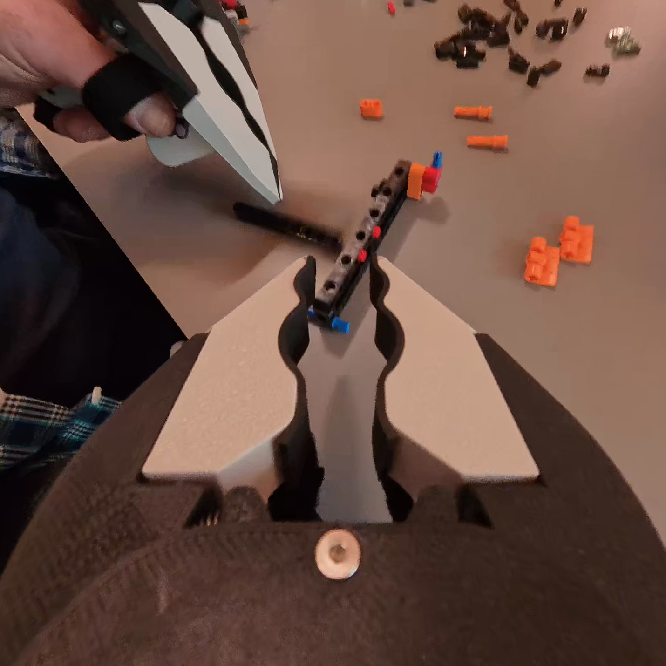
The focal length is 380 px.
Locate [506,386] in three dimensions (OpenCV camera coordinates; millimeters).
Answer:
(37, 10, 80)

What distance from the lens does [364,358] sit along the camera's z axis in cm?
18.4

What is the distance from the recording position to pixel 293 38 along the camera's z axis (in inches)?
11.82

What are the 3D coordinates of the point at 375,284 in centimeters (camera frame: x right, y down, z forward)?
(1.5, -1.8, 12.8)

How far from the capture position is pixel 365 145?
241 mm

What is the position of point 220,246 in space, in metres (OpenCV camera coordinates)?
(-0.067, -0.054, 0.221)

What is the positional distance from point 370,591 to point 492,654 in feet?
0.047

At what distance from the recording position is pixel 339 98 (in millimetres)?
263

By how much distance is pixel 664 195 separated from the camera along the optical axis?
0.658 feet

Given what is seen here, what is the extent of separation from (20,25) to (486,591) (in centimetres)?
24.6

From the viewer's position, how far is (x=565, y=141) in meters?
0.223

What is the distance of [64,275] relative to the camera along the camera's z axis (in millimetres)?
239

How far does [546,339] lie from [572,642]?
15.5 centimetres

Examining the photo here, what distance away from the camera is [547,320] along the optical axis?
7.14 inches

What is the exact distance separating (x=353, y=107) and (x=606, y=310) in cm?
21.0

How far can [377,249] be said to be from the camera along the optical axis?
0.669ft

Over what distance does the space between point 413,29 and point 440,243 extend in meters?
0.224
